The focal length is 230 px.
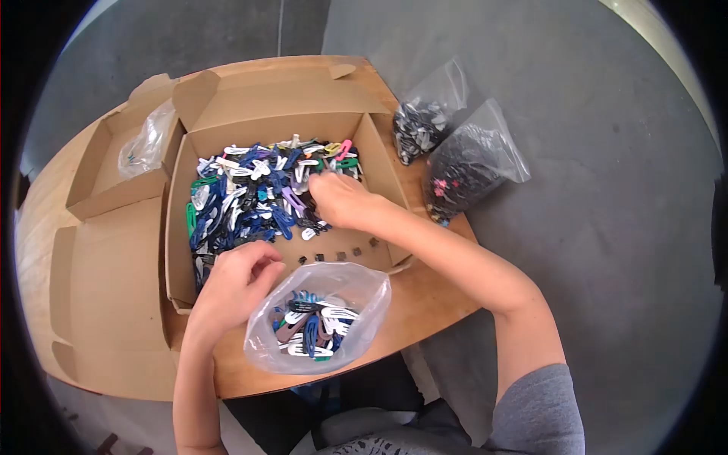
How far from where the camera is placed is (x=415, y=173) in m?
0.450

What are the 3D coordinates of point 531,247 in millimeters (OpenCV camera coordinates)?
(260, 28, 324)

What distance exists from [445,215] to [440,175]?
0.079m

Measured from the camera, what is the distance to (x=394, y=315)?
0.328m

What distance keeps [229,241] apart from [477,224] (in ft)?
1.435

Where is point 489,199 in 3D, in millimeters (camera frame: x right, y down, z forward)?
(212, -58, 392)

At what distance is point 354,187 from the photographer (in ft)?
0.933

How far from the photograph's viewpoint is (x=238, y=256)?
0.206 m

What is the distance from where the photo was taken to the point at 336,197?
271 millimetres

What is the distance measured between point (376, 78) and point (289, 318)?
66.9cm

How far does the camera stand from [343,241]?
350 millimetres

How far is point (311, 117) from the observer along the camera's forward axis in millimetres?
388

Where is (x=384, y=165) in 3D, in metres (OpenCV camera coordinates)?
(0.015, -0.097, 0.341)

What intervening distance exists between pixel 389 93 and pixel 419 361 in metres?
0.901

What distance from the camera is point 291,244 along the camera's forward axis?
32.5cm

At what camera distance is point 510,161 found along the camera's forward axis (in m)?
0.277

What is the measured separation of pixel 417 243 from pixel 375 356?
0.580 ft

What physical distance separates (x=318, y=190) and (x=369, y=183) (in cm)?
13.0
